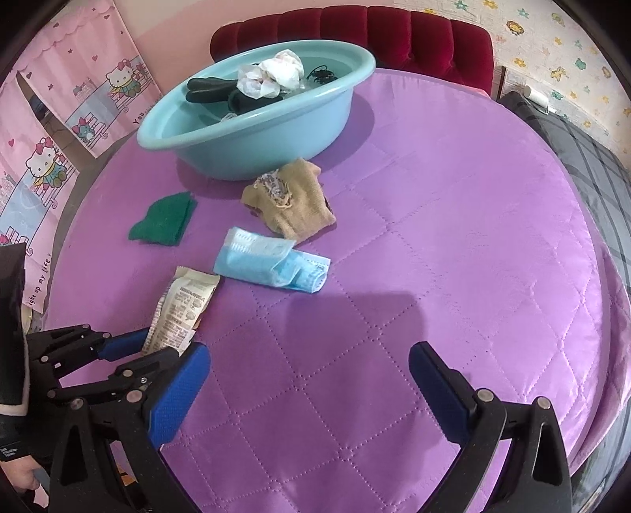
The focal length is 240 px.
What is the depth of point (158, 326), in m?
0.17
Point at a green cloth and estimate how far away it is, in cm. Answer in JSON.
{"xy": [163, 217], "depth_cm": 22.7}
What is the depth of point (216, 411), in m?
0.15
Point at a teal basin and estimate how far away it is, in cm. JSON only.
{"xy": [256, 130], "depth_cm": 15.6}
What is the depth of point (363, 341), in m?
0.16
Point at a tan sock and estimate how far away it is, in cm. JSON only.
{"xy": [292, 201], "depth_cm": 16.9}
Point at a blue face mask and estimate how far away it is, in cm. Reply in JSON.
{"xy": [271, 261], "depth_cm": 15.6}
